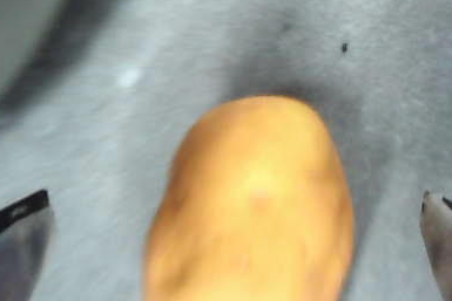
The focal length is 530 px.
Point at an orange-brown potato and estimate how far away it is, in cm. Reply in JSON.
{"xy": [249, 241], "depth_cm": 12.3}
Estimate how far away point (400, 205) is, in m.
0.198
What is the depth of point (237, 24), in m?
0.215
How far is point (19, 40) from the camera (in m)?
0.182
